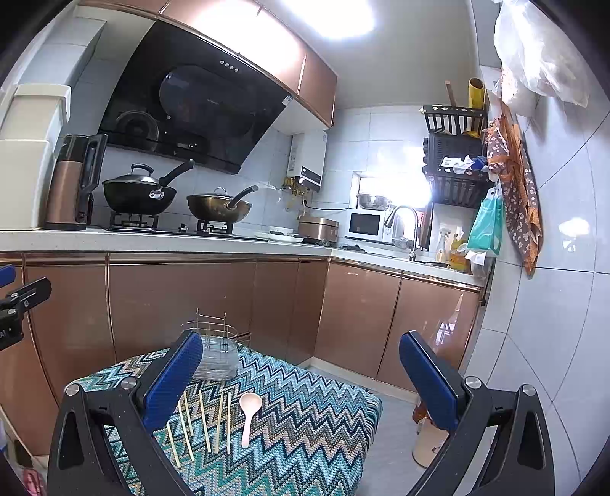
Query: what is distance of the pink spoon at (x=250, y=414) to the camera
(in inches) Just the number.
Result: 16.4
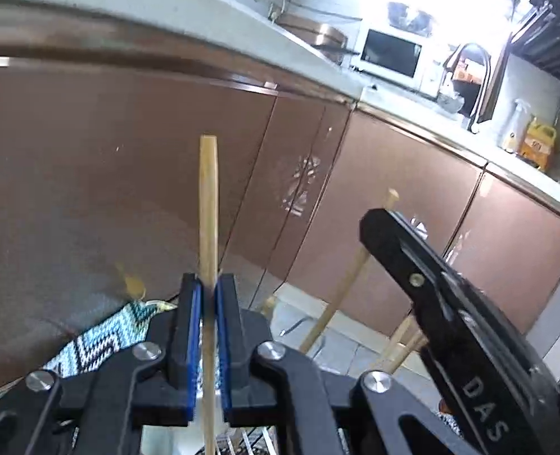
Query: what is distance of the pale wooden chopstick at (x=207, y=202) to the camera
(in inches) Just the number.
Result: 4.8
